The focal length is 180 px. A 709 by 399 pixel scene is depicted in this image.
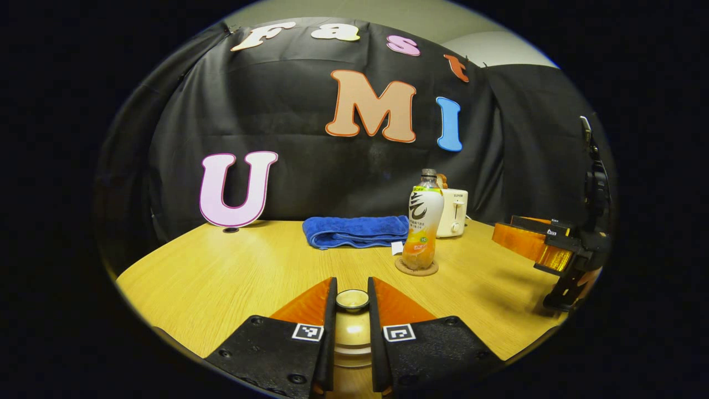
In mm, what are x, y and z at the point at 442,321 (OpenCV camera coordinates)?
(50, 76, 69)

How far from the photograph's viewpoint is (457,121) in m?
0.744

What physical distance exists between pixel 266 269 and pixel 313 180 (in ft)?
1.468

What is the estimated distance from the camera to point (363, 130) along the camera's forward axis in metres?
0.630

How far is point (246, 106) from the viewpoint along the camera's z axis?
1.722 feet

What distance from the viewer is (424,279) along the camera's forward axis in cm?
29.3

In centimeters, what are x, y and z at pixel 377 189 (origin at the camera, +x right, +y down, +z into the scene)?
(9.8, -6.2, 73.5)

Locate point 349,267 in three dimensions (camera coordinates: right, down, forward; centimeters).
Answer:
(-0.9, 14.9, 33.7)

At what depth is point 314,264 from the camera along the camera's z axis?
0.341 meters

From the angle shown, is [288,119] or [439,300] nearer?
[439,300]

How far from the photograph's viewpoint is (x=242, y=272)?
0.260 m

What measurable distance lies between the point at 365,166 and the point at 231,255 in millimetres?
580

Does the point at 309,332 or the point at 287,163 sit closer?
the point at 309,332

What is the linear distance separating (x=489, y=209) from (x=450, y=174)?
0.559m

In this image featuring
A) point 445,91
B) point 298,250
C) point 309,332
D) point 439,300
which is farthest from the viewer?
point 445,91

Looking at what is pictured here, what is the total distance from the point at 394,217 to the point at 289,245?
361 millimetres

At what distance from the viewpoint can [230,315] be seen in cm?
14.2

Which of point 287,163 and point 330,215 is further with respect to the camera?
point 330,215

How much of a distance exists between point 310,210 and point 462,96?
1.125 meters

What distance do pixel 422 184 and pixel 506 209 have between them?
4.213 feet

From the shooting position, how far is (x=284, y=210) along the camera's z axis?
0.666m

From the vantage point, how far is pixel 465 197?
0.521m

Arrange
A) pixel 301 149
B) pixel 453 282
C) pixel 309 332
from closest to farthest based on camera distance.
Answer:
1. pixel 309 332
2. pixel 453 282
3. pixel 301 149
